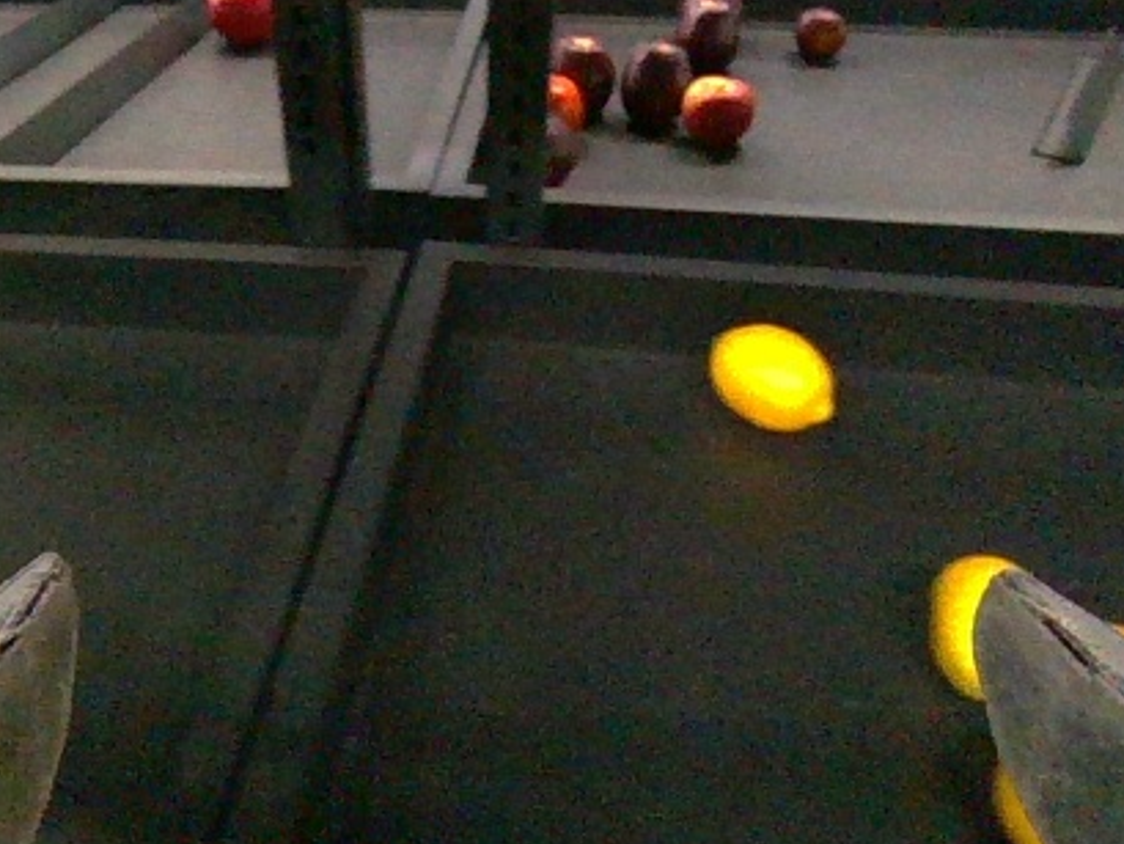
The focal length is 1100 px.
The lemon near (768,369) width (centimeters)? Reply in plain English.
The estimated width of the lemon near (768,369) is 8.0 centimeters.

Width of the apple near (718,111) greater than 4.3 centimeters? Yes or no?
yes

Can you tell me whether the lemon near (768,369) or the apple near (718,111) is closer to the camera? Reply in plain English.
Looking at the lemon near (768,369) and the apple near (718,111), what sits nearer the lens is the lemon.

